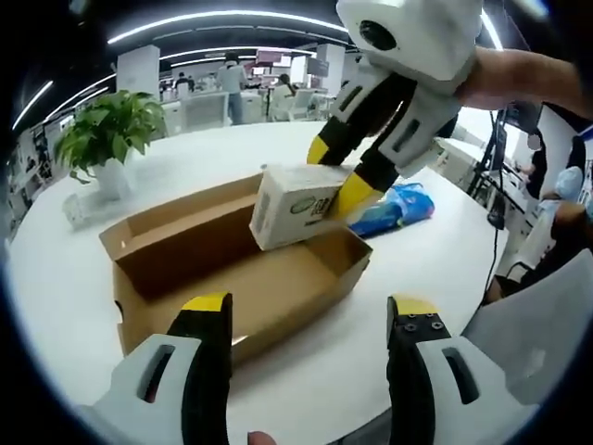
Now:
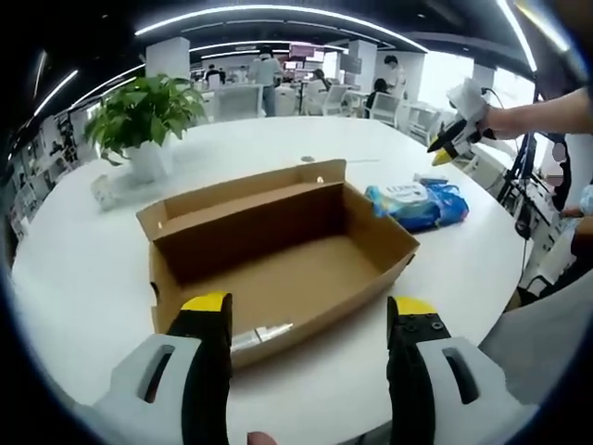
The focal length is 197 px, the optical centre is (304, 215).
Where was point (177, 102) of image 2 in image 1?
[140, 117]
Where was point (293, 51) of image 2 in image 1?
[260, 57]
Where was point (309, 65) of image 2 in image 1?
[277, 70]
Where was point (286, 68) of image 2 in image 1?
[254, 73]
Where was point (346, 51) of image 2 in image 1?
[313, 55]
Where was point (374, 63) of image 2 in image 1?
[342, 65]
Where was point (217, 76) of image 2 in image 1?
[185, 84]
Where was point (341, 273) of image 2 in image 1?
[297, 282]
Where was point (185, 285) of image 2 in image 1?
[152, 300]
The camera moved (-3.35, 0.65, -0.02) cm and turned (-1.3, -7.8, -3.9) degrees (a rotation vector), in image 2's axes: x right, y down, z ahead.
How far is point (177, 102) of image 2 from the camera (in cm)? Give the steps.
In image 1: (140, 117)
Lens distortion: too large to triangulate
Depth ≈ 39.2 cm
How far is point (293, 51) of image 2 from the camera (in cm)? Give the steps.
In image 1: (260, 57)
Lens distortion: too large to triangulate
Depth ≈ 245.3 cm
